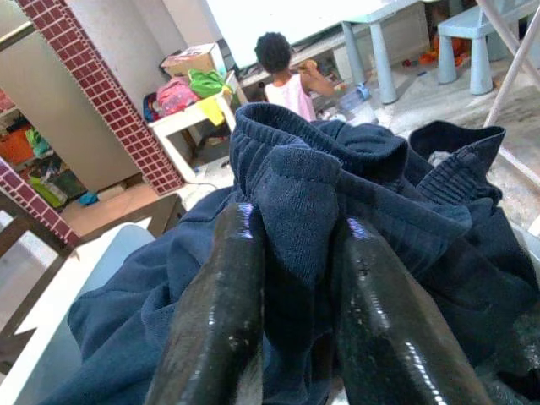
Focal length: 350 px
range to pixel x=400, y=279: 0.064 m
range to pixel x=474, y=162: 0.239 m
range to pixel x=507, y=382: 0.196 m
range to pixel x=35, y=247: 1.027 m
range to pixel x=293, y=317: 0.083 m
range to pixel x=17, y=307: 0.926 m
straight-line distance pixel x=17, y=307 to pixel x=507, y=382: 1.129 m
